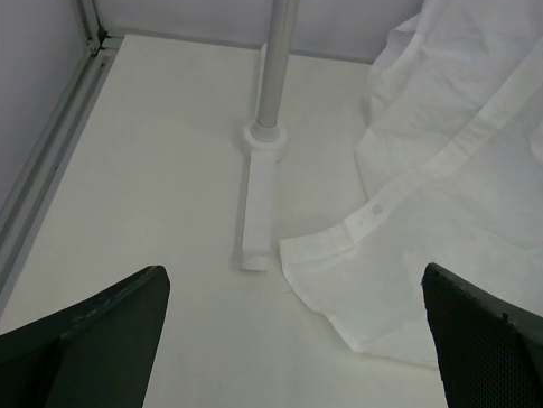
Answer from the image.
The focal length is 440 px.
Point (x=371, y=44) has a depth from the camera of 703 mm.
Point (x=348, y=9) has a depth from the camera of 660 mm.
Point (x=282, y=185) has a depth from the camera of 528 mm.
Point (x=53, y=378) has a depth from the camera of 82 mm.
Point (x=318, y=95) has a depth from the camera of 630 mm.
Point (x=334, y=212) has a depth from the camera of 510 mm.
